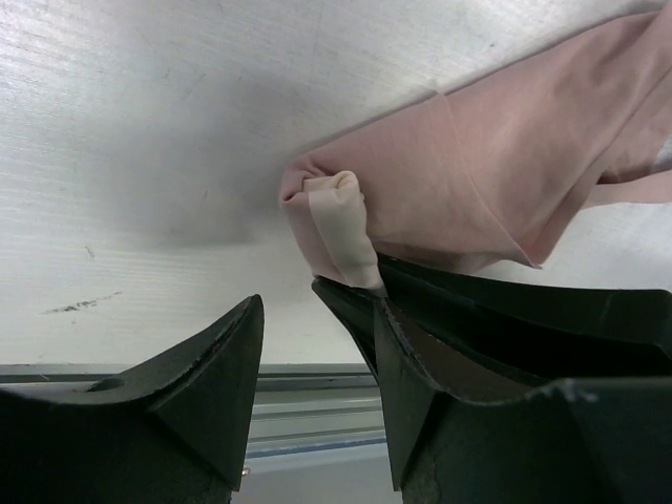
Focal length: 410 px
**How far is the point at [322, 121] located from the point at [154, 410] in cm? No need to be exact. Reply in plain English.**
The Euclidean distance from the point at [322, 121] to the point at [154, 410] measures 11 cm.

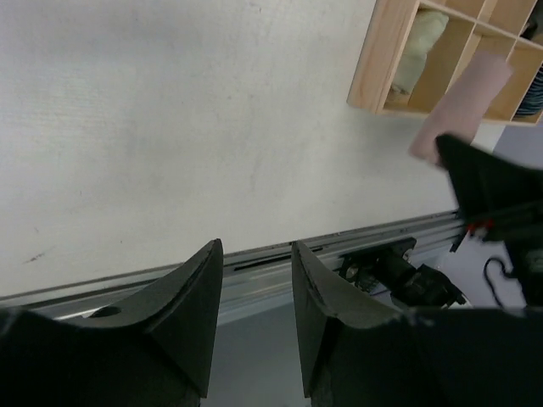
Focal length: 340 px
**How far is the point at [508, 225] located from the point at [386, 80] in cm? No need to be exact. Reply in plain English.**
The Euclidean distance from the point at [508, 225] to the point at [386, 80] measures 18 cm.

